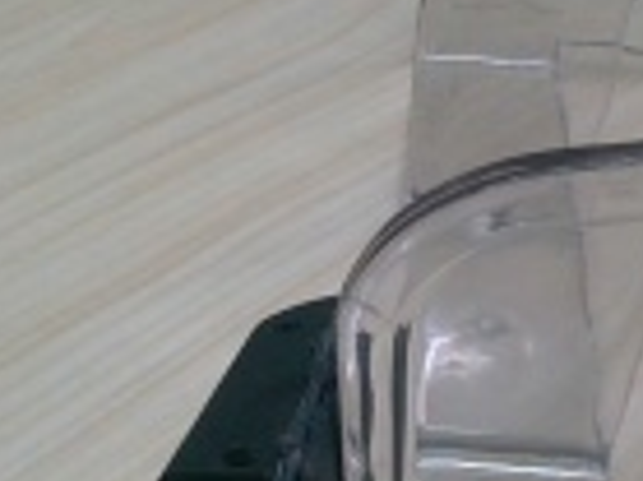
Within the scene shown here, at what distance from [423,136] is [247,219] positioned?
6.0cm

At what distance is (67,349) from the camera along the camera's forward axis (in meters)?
0.251

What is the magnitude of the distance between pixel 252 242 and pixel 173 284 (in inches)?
0.95

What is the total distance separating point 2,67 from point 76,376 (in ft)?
0.443

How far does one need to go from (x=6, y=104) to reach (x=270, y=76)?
79 millimetres

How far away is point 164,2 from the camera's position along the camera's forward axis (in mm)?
368

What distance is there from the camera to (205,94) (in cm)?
32.7

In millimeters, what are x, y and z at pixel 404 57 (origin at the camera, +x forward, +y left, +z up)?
(340, -29, 61)

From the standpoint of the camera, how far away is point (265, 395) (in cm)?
8.1

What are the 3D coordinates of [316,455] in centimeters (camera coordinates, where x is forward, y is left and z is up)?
(8.0, 0.0, -1.7)

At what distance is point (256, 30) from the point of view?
0.354 m

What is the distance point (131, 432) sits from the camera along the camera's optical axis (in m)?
0.232

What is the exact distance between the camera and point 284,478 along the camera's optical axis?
0.240 ft

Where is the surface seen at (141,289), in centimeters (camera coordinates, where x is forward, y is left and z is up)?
(26.5, 4.4, -1.3)

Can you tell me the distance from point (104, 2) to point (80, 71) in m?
0.042

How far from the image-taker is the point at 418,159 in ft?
0.972

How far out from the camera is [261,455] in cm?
7.3
